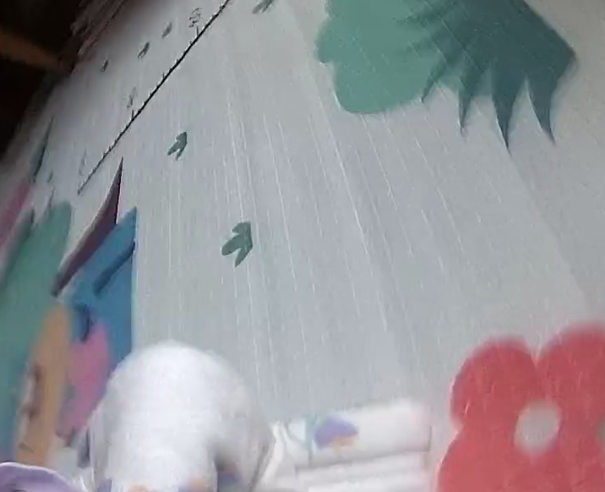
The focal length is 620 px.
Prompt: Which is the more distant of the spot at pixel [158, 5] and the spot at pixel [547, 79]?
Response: The spot at pixel [158, 5].

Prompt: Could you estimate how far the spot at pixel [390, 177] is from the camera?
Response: About 23.3 centimetres.

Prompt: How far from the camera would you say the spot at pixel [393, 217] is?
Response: About 22.2 centimetres.

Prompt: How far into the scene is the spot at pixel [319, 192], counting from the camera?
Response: About 26.5 centimetres.

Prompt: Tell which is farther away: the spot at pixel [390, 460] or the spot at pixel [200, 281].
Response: The spot at pixel [200, 281].

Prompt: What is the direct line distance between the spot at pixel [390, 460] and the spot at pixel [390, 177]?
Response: About 10.8 centimetres.

